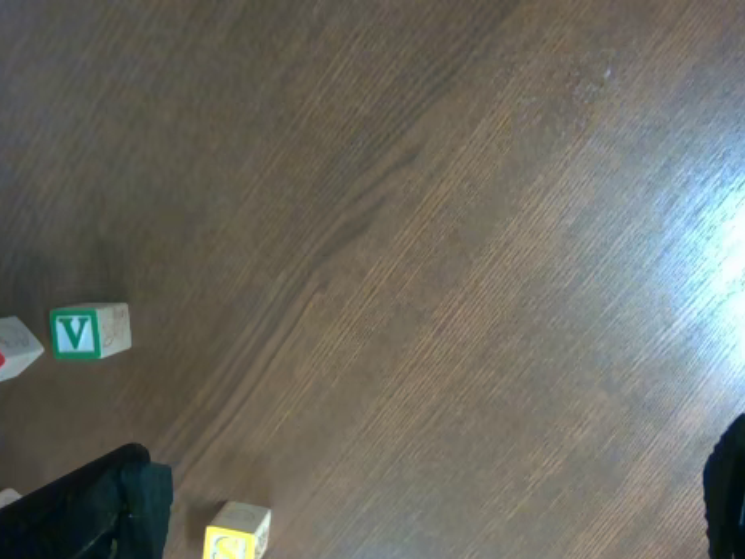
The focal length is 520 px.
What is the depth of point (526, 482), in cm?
32.5
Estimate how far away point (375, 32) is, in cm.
30.2
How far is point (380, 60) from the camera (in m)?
0.303
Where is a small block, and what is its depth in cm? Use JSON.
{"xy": [239, 527], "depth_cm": 31.6}
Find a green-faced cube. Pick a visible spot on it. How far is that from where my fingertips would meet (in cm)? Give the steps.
Where the fingertips would meet: at (409, 477), depth ≈ 9.5 cm
Green-faced cube: at (88, 325), depth ≈ 30.4 cm
Forward = object depth − fingertip depth = 30.4 − 9.5 = 20.9 cm
Right of the fingertips ≈ -18.9 cm
Down from the fingertips ≈ -1.2 cm
Total distance = √(forward² + right² + down²) = √(20.9² + (-18.9)² + (-1.2)²) = 28.2 cm
